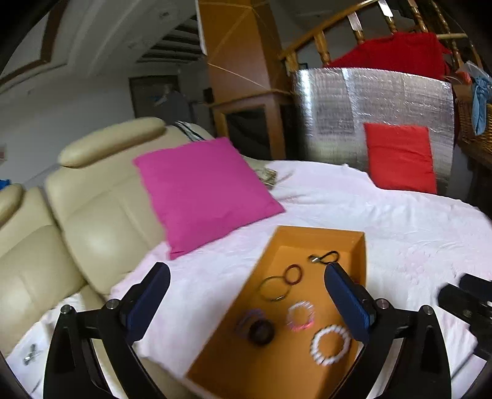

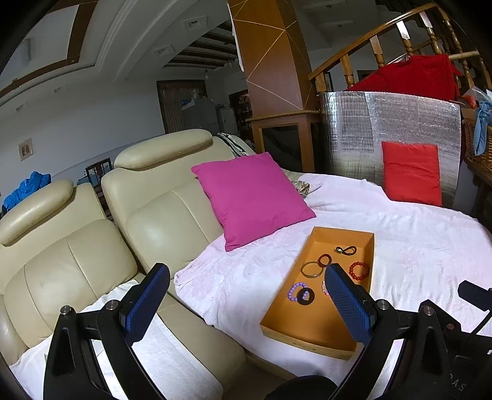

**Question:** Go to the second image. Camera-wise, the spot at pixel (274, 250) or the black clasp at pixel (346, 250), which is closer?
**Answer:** black clasp at pixel (346, 250)

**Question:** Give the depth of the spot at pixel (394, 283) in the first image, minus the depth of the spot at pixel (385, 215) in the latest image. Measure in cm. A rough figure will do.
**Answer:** -37

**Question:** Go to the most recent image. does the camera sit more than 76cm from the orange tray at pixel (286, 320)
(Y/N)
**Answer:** N

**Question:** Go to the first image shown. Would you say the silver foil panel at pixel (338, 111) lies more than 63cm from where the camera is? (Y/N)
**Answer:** Y

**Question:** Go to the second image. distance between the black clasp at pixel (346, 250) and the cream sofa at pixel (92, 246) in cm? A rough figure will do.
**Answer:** 91

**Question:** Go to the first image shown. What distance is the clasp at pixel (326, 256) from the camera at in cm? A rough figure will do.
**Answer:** 38

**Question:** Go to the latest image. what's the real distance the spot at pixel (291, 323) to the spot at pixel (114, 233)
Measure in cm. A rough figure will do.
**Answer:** 73

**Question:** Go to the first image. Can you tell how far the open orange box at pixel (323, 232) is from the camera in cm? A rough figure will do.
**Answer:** 38

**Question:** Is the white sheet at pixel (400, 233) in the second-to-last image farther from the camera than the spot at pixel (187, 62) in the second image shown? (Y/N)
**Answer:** N

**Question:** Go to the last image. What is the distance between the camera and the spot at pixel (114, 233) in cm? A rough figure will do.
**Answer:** 65

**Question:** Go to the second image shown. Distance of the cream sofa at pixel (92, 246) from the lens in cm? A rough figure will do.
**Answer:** 55

